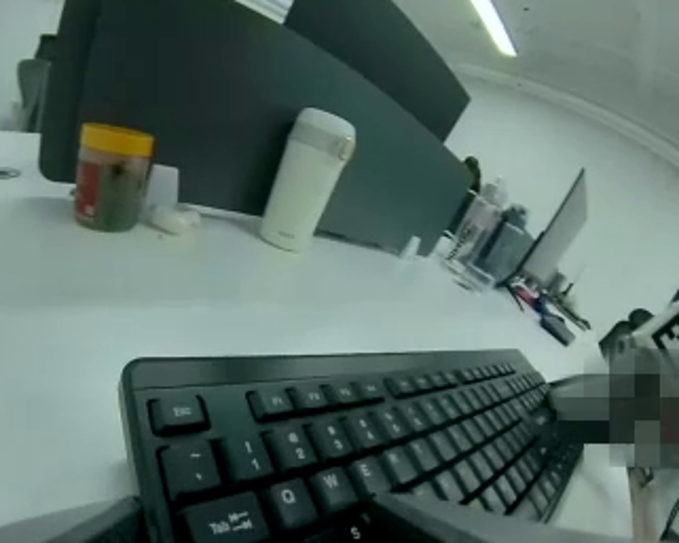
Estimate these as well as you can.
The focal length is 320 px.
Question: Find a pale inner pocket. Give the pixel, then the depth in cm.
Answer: no pale inner pocket in this image

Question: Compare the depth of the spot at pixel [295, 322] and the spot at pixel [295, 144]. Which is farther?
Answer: the spot at pixel [295, 144]

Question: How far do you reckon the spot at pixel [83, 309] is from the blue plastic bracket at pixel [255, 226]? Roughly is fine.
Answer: not visible

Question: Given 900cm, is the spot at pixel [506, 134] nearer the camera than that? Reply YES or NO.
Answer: YES

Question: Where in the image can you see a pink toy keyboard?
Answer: pink toy keyboard not visible

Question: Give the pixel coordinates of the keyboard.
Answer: [373, 444]

